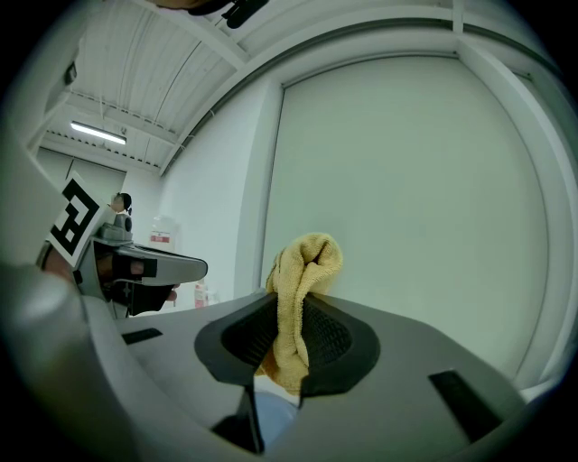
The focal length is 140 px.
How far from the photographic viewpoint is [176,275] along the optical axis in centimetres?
12.1

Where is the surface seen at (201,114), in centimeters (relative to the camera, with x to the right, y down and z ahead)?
(-108.7, -144.3, 121.3)

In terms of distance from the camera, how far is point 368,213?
0.471m

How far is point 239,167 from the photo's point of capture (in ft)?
2.256

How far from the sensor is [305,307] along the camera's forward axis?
0.094 metres

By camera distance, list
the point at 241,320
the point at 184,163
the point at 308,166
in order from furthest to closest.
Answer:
the point at 184,163
the point at 308,166
the point at 241,320

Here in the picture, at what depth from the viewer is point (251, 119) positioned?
726 millimetres

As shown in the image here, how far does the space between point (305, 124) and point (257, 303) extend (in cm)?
91.7

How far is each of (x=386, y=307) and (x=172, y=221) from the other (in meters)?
1.710

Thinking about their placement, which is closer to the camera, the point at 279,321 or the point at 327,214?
the point at 279,321

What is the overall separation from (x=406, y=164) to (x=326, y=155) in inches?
13.89

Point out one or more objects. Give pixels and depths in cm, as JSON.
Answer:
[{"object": "cloth", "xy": [301, 272], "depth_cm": 10.3}]

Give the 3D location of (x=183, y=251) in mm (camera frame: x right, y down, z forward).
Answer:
(-897, 180, 986)

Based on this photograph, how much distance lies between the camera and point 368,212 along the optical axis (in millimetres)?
472

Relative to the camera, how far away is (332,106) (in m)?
0.605

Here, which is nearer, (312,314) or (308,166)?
(312,314)

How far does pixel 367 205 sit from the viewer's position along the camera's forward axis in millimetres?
477

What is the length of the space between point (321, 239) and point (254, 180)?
2.190 feet
